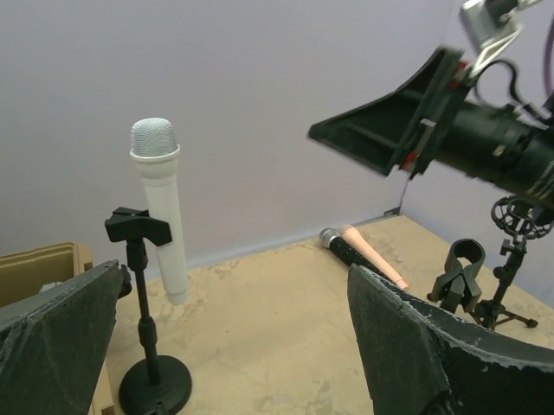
Operator: Tell which is farther away: the point at <473, 238> or the microphone located at <162, 207>.
Robot: The point at <473, 238>
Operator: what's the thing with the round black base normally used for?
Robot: holding a microphone
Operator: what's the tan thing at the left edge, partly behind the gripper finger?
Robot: an open box
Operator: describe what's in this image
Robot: A wrist or gripper camera view of a light wooden tabletop with microphones, small stands and a cardboard-coloured box, with dark gripper fingers in the foreground and another dark gripper-like device at upper right.
